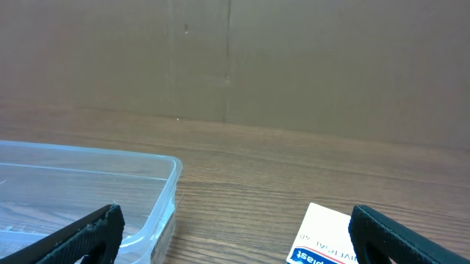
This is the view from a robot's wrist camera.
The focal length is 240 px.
the container at (62, 180) left or right of hand: Left
TCP advance needed to reach the container at (62, 180): 19.4 centimetres
